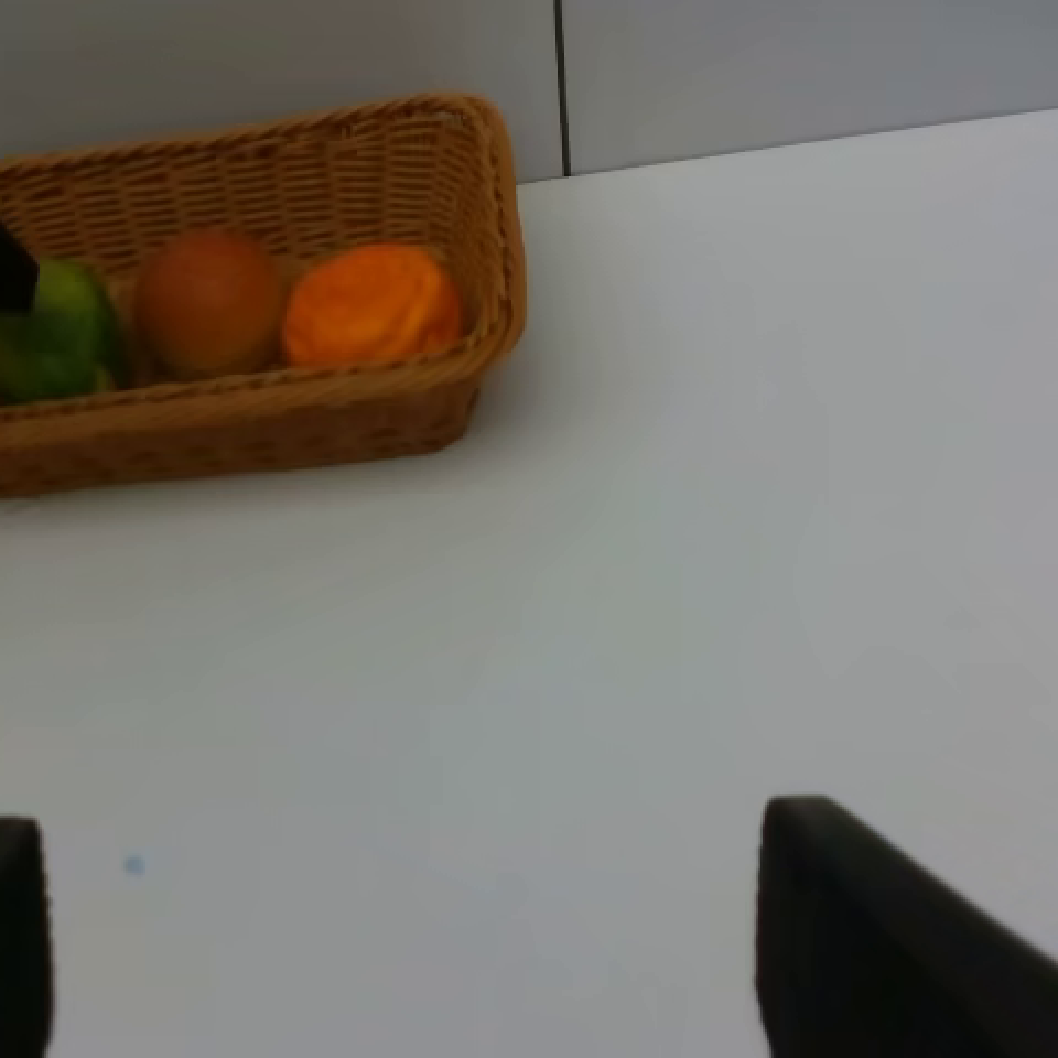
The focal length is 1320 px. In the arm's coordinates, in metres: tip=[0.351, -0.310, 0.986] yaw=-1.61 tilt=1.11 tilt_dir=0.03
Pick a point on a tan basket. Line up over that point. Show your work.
Tan basket: pixel (203, 433)
Spot straight below the gripper: below the picture
Offset right in the picture: about -0.096 m
Offset up in the picture: about 0.314 m
Picture right, in the arm's axes = (cos(yaw), sin(yaw)) = (cos(-1.61), sin(-1.61)) = (-0.039, -0.999)
Picture up, in the arm's axes = (-sin(yaw), cos(yaw)) = (0.999, -0.039)
Move = offset right * picture right + offset up * picture up = -0.096 * (-0.039, -0.999) + 0.314 * (0.999, -0.039) = (0.317, 0.084) m
Goal = tip + move = (0.351, -0.310) + (0.317, 0.084) = (0.668, -0.226) m
Length of the move = sqrt(0.317^2 + 0.084^2) = 0.328 m
Lined up to begin with (within 0.02 m)? 0.328 >= 0.02, so no
